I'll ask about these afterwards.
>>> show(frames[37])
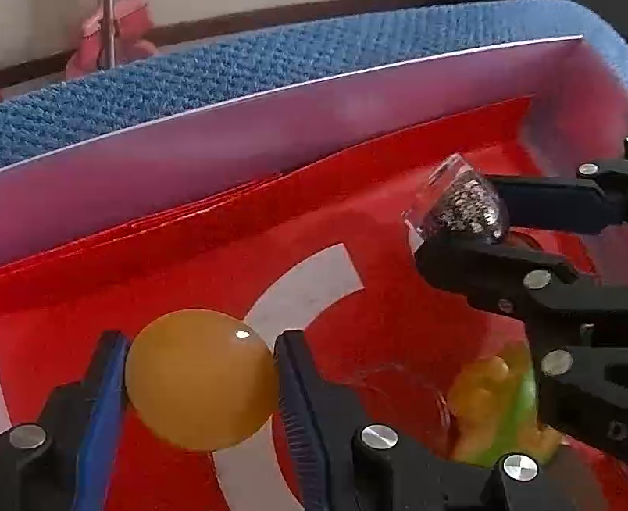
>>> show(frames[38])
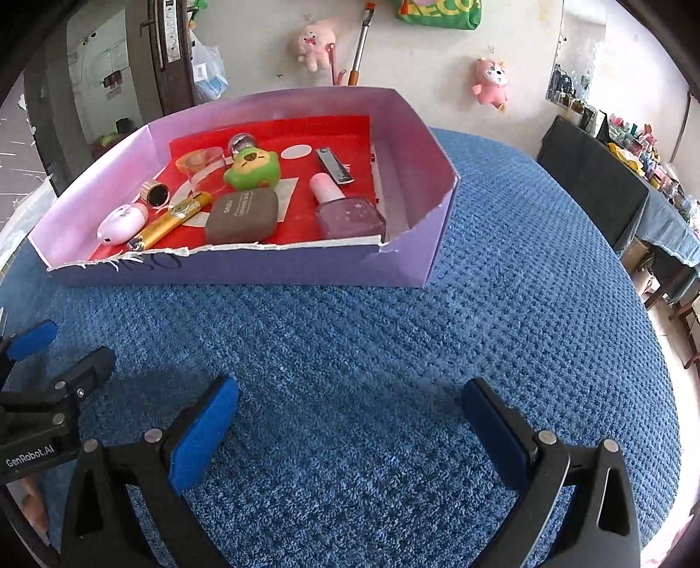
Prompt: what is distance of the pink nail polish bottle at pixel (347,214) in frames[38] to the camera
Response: 146 millimetres

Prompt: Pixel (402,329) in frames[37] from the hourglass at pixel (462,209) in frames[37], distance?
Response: 56 millimetres

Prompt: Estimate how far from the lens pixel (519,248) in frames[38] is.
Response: 169 millimetres

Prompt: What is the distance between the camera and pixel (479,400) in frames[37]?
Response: 145 millimetres

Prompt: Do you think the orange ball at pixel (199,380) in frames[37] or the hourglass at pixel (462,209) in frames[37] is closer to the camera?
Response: the orange ball

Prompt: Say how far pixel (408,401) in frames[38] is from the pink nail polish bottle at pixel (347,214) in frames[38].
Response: 103 millimetres

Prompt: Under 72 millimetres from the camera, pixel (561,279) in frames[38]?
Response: no

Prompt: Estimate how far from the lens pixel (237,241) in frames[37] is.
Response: 175 millimetres

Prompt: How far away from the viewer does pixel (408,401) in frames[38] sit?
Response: 107 millimetres

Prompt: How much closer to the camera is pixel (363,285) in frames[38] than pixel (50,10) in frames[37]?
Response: 756 millimetres

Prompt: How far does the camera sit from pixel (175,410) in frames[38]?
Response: 99 millimetres

